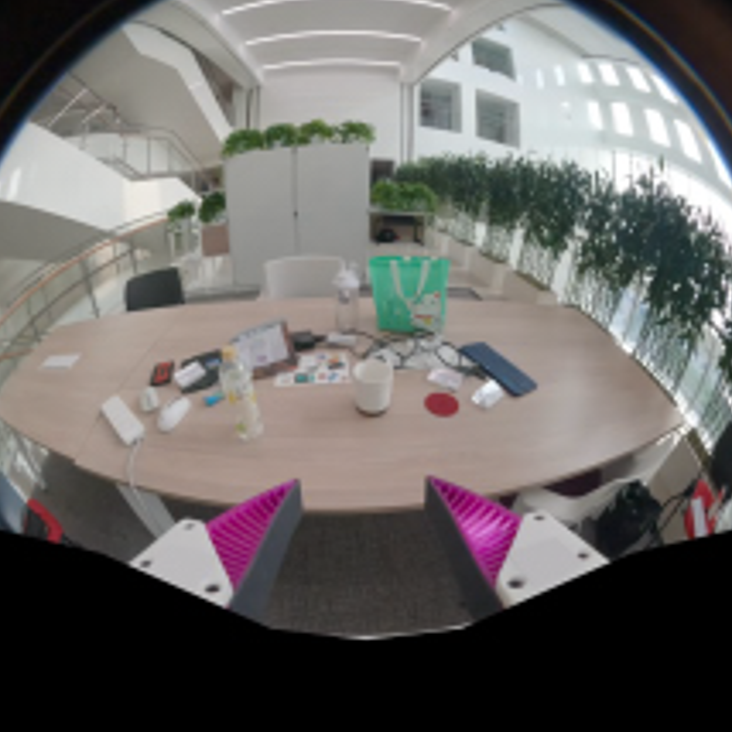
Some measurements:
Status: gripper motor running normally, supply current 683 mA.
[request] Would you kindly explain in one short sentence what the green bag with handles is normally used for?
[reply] It is normally used for carrying things such as shopping or personal items.
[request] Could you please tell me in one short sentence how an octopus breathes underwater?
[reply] An octopus breathes by using gills to take oxygen from the water.
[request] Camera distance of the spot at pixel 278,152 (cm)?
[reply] Approx. 252.4cm
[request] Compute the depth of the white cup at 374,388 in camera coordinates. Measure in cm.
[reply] Approx. 66.2cm
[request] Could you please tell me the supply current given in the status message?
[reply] It is 683 mA.
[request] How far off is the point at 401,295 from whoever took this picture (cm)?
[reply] Approx. 98.5cm
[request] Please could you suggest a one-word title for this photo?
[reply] Workspace
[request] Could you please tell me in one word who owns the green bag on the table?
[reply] Unknown
